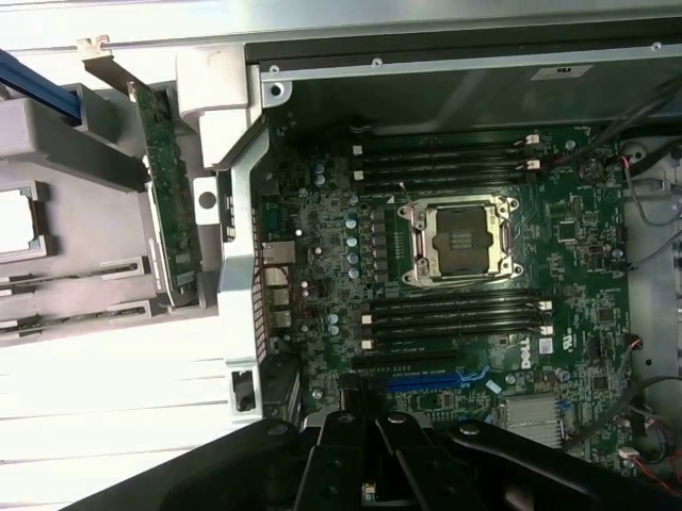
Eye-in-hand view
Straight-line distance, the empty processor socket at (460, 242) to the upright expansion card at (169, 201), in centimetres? 23.2
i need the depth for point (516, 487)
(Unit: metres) 0.093
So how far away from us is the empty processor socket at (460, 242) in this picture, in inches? 13.9
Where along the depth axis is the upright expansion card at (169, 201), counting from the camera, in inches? 11.9
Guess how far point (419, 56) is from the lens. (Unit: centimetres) 20.4
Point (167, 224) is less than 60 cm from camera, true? yep
